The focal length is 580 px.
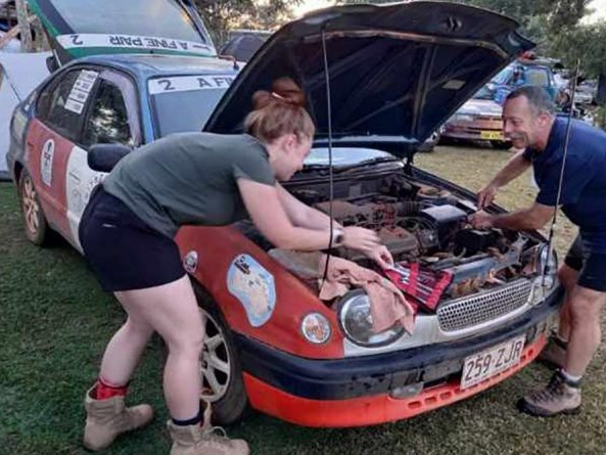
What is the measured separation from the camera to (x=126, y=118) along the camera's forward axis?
3234 millimetres

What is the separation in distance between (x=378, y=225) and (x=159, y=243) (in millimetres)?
1191

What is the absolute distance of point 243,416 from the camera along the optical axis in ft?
7.99

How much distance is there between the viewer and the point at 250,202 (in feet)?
6.13

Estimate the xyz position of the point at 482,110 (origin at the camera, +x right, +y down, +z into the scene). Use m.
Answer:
(3.41, -2.21, 10.90)

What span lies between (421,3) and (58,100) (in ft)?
9.43

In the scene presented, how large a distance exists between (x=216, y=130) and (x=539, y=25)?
84.9 feet

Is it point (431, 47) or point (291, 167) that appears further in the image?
point (431, 47)

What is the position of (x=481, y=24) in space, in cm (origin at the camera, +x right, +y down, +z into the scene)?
(79, -90, 254)

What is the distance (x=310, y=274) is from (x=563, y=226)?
15.2ft

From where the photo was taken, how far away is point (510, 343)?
2.41 m

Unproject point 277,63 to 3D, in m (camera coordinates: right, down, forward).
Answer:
(-0.10, -0.67, 2.40)

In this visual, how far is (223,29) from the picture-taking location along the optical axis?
625 inches

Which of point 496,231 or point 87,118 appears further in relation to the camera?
point 87,118

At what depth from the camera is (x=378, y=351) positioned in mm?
2105

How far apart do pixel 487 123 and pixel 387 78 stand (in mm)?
8295

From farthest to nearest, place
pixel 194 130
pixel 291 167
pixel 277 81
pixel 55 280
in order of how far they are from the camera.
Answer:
pixel 55 280
pixel 194 130
pixel 277 81
pixel 291 167

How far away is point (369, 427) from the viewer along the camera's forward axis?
2.59m

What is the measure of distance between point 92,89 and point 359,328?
2.53 meters

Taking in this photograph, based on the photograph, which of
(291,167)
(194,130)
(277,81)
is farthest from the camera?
(194,130)

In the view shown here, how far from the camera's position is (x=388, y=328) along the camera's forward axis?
210cm

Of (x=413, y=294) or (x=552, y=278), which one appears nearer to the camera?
(x=413, y=294)

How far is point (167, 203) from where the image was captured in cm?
201
